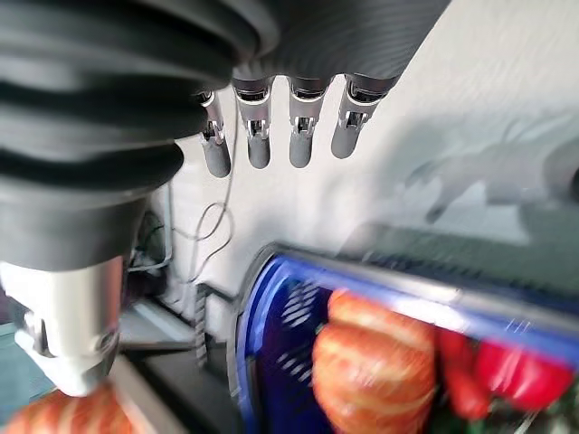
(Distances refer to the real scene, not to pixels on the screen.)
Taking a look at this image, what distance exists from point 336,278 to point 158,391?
370mm

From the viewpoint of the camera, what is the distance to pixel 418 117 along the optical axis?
53.7 centimetres

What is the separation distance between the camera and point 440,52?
0.51 metres

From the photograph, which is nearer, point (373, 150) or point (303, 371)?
point (303, 371)

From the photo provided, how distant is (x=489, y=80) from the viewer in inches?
18.35

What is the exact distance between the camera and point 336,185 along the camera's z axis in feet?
2.13

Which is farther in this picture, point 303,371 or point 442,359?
point 303,371

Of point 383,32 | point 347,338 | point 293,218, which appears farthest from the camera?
point 293,218

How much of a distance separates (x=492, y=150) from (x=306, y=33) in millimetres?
540

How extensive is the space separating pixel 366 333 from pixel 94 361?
31.0 cm

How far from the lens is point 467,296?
0.665 feet

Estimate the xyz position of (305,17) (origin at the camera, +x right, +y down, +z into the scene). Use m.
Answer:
(0.007, -0.048, 0.064)

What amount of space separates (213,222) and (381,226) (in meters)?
0.56

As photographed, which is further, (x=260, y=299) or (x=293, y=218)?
(x=293, y=218)

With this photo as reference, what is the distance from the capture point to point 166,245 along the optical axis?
1.16 meters

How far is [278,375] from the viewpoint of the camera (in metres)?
0.40

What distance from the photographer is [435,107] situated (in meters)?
0.52

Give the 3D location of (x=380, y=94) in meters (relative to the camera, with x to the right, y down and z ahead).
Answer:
(0.044, -0.057, 0.120)

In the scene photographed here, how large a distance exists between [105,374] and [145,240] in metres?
1.32

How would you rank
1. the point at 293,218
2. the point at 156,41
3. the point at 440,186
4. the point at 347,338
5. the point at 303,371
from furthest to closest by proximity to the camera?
the point at 293,218 > the point at 440,186 > the point at 303,371 > the point at 347,338 > the point at 156,41

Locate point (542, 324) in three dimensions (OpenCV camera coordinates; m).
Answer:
(0.166, 0.058, 0.178)

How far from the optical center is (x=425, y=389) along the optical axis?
1.078 ft

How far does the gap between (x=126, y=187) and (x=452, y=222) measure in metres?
0.58
